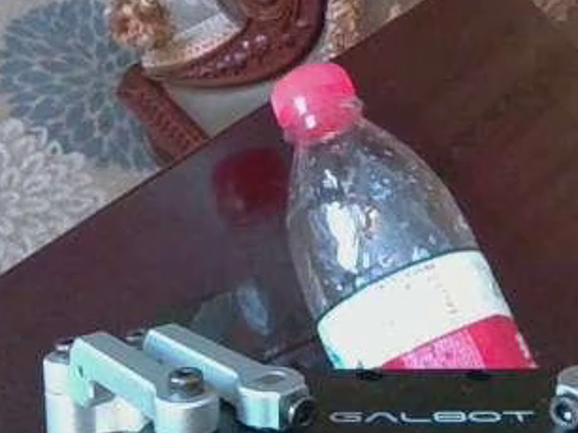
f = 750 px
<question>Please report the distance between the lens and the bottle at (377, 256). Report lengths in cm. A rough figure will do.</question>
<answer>The range from the camera to the bottle at (377, 256) is 24 cm.</answer>
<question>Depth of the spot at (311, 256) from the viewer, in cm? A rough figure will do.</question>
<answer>Relative to the camera, the spot at (311, 256) sits at a depth of 26 cm.</answer>
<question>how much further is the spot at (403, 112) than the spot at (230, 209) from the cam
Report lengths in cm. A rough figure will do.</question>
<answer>Behind the spot at (230, 209), at a greater camera distance, sits the spot at (403, 112), by 7 cm.</answer>
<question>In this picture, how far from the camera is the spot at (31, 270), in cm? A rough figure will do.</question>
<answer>The camera is separated from the spot at (31, 270) by 25 cm.</answer>
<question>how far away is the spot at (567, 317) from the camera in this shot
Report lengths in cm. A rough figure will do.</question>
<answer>The depth at the spot at (567, 317) is 35 cm.</answer>
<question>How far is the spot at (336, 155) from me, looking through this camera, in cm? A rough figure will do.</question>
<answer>In this image, the depth of the spot at (336, 155) is roughly 27 cm.</answer>
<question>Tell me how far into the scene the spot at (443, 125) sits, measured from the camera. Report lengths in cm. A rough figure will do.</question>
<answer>The camera's distance to the spot at (443, 125) comes out to 37 cm.</answer>
